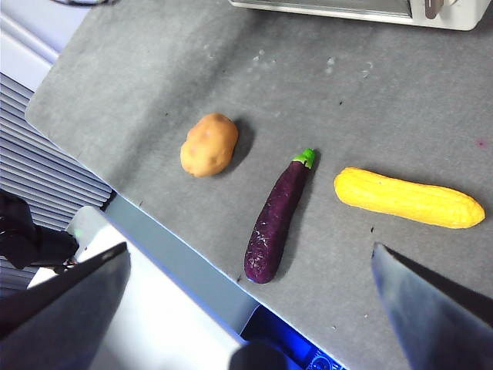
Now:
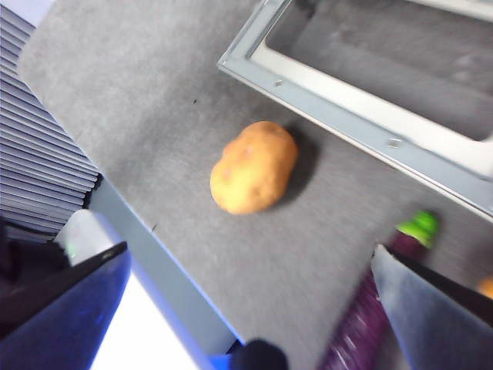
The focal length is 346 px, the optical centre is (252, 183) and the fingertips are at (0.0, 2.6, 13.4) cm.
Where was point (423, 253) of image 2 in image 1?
[307, 173]
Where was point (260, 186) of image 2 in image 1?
[216, 156]
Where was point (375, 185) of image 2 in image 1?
[282, 142]
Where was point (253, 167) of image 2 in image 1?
[211, 144]
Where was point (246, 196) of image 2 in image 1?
[206, 164]
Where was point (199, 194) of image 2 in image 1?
[171, 174]
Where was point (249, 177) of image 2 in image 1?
[208, 151]
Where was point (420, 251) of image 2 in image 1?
[305, 172]
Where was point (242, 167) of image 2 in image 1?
[203, 144]
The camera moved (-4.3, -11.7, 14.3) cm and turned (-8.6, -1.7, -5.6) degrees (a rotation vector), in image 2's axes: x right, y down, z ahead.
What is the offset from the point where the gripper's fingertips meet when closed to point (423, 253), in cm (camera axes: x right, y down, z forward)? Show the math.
Match in image 1: (307, 173)
Lens distortion: small
With the camera's turn undone = (307, 173) rotated by (8.6, 1.7, 5.6) degrees = (322, 126)
Parallax in y = 126 - 253 = -127 px
Pixels from centre = 126 - 183 = -57 px
Depth = (focal length * move down - pixels from centre * move ahead) / parallax = (346 * (-11.7) - (-57) * 14.3) / (-127) = (-4048.2 - (-815.1)) / (-127) = -3233.1 / (-127) = 25.5 cm
Right of the camera = (x - centre x) * depth / focal length = (423 - 252) * 25.5 / 346 = 12.6 cm
Down from the camera = (y - centre y) * depth / focal length = (253 - 183) * 25.5 / 346 = 5.2 cm
Offset = (right, down, depth) - fingertips = (12.6, 5.2, 25.5) - (0.0, 2.6, 13.4) = (12.6, 2.6, 12.1) cm
Would the fingertips close on that exact spot? no
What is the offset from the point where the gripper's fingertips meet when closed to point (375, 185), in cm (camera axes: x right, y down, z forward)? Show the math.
Match in image 1: (282, 142)
Lens distortion: small
With the camera's turn undone = (282, 142) rotated by (8.6, 1.7, 5.6) degrees = (300, 92)
Parallax in y = 92 - 185 = -93 px
Pixels from centre = 92 - 183 = -91 px
Depth = (focal length * move down - pixels from centre * move ahead) / parallax = (346 * (-11.7) - (-91) * 14.3) / (-93) = (-4048.2 - (-1301.3)) / (-93) = -2746.9 / (-93) = 29.5 cm
Right of the camera = (x - centre x) * depth / focal length = (375 - 252) * 29.5 / 346 = 10.5 cm
Down from the camera = (y - centre y) * depth / focal length = (185 - 183) * 29.5 / 346 = 0.2 cm
Offset = (right, down, depth) - fingertips = (10.5, 0.2, 29.5) - (0.0, 2.6, 13.4) = (10.5, -2.4, 16.1) cm
Would the fingertips close on that exact spot? no
